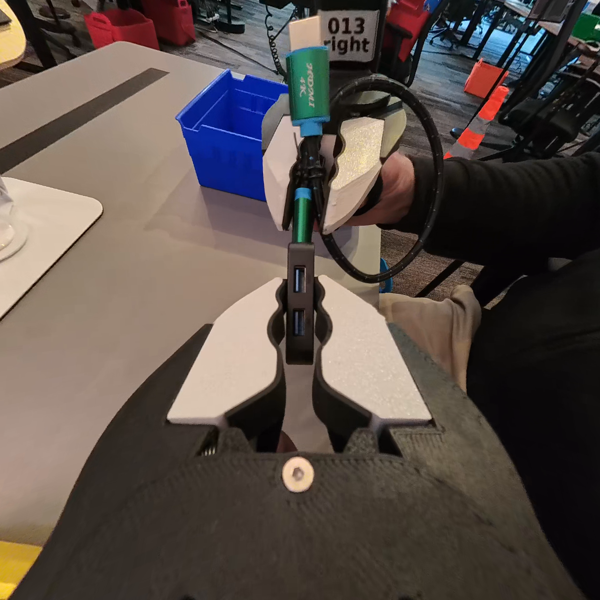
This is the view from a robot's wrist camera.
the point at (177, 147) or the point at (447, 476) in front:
the point at (447, 476)
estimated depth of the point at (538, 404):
22.6 cm
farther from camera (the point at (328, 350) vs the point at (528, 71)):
the point at (528, 71)
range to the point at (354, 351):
8.2 cm
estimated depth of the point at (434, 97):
307.8 cm
